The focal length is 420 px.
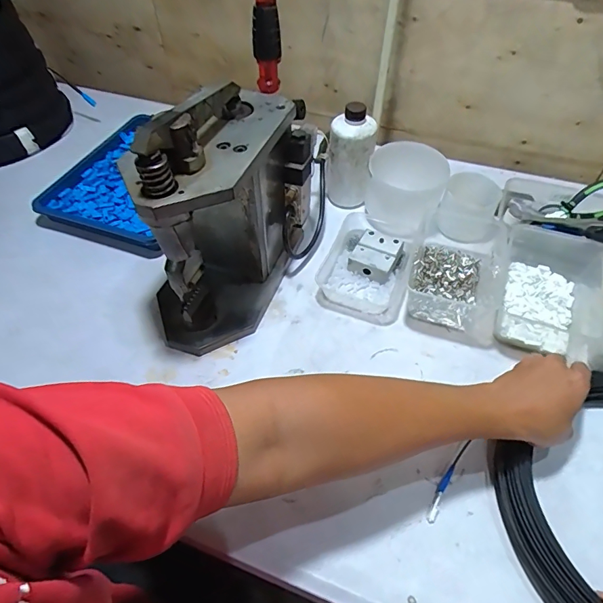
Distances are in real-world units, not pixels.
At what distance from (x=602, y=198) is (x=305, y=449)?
0.597m

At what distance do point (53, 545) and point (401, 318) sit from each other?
46.4cm

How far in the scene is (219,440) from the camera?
273 millimetres

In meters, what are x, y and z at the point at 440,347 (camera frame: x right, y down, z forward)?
(0.185, 0.061, 0.560)

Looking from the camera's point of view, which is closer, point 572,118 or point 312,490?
point 312,490

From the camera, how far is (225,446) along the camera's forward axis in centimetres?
27.3

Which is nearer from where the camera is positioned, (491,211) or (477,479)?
(477,479)

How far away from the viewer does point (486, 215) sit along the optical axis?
25.87 inches

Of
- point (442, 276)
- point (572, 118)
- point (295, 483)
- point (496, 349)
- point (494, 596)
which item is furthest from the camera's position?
point (572, 118)

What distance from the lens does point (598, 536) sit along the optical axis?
1.351 feet

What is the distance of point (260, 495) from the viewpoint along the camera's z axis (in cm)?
31.2

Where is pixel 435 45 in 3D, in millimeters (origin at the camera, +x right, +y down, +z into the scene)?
(249, -476, 781)

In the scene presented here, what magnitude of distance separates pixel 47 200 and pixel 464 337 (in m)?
0.679

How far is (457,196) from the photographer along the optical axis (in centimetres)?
65.6

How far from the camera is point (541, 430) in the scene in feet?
1.333

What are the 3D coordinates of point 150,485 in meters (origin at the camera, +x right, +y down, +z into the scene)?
(-0.087, 0.106, 0.243)

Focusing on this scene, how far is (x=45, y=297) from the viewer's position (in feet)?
2.066

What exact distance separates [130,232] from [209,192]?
309mm

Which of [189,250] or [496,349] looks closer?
[189,250]

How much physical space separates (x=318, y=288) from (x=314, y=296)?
0.54 inches

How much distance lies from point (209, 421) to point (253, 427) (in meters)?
0.039

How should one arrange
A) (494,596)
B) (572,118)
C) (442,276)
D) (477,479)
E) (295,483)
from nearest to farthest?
1. (295,483)
2. (494,596)
3. (477,479)
4. (442,276)
5. (572,118)

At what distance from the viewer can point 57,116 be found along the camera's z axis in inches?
29.83
